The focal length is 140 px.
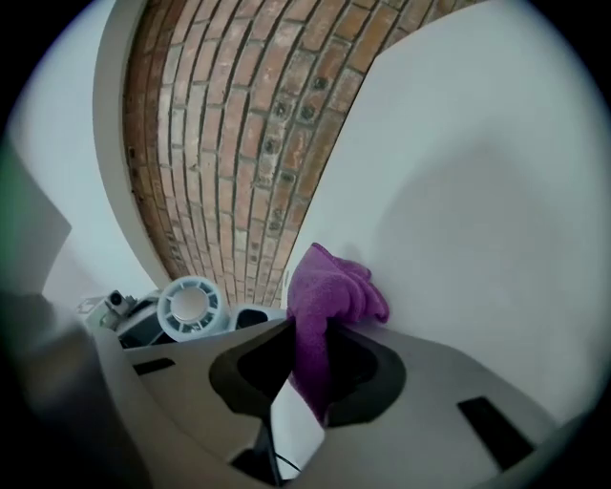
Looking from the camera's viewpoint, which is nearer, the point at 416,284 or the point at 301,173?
the point at 416,284

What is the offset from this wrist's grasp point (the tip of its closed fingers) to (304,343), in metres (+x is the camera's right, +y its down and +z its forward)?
(0.003, 0.017, -0.013)

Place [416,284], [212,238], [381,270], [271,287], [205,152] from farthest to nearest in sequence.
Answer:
[271,287]
[212,238]
[205,152]
[381,270]
[416,284]

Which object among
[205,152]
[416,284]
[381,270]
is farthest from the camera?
[205,152]

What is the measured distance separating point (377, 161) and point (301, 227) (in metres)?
0.36

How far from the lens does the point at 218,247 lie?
1.829 ft

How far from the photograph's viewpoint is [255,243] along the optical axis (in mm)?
544

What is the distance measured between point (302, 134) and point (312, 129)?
28mm

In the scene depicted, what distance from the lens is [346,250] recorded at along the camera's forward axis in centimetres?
19.6

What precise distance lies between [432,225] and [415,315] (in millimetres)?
64

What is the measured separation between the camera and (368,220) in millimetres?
156

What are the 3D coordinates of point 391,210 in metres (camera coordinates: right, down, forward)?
(0.078, -0.035, 0.123)

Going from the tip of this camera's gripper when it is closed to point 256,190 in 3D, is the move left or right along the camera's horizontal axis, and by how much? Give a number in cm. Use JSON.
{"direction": "left", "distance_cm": 15.0}

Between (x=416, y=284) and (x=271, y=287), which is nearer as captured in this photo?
(x=416, y=284)

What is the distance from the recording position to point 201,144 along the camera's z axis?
292 mm

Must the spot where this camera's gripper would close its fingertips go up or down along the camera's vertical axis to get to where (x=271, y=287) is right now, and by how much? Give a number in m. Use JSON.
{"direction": "down", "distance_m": 0.167}

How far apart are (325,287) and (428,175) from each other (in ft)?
0.38

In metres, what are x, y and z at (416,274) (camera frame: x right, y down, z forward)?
(0.079, 0.020, 0.090)

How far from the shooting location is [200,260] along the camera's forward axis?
2.008ft

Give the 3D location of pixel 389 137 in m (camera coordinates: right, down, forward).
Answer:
(0.093, -0.128, 0.131)

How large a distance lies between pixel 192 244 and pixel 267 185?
45.5 cm

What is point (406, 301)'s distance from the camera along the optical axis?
0.09 meters

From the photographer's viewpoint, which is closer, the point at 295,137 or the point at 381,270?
the point at 381,270

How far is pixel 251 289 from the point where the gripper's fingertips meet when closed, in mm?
781

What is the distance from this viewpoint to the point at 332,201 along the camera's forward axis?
0.27 m

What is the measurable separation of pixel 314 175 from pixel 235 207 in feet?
0.90

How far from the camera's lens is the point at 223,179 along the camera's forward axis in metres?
0.37
